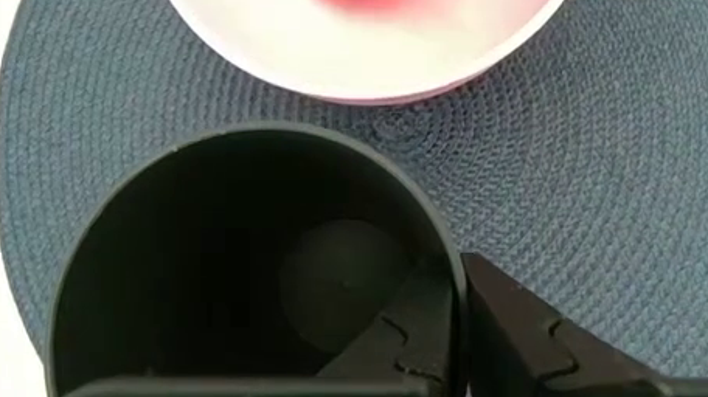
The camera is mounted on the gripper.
| pixel (232, 163) depth estimate | 108 millimetres |
| pixel (297, 284) camera range | 163 millimetres |
| distance from camera to pixel (233, 104) | 235 millimetres |
| pixel (112, 296) to pixel (233, 104) dist | 142 millimetres |
| camera range to pixel (606, 117) | 207 millimetres |
